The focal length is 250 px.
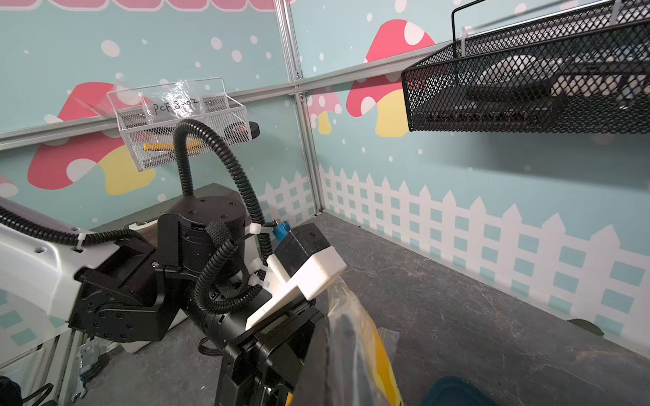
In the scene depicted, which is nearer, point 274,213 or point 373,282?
point 373,282

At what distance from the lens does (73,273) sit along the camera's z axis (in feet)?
0.73

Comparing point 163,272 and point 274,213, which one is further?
point 274,213

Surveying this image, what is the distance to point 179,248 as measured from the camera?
234 millimetres

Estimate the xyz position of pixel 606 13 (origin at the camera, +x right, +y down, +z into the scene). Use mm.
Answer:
(331, -208, 277)

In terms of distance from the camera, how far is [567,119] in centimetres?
23.9

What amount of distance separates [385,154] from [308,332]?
1.738 feet

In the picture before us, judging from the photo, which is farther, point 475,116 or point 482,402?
point 482,402

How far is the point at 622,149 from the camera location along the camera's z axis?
32.9 cm

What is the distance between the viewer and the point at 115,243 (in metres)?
0.26

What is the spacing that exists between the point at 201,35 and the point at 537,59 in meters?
0.73

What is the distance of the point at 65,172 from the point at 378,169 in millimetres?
734

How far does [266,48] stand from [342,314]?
2.728ft

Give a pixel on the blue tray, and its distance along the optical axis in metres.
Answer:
[456,402], 0.342 metres

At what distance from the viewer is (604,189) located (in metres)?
0.36

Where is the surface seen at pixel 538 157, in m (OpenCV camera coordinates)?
(0.360, -0.072, 0.405)

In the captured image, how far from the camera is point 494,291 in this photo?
1.608ft

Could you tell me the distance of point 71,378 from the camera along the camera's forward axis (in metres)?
0.49
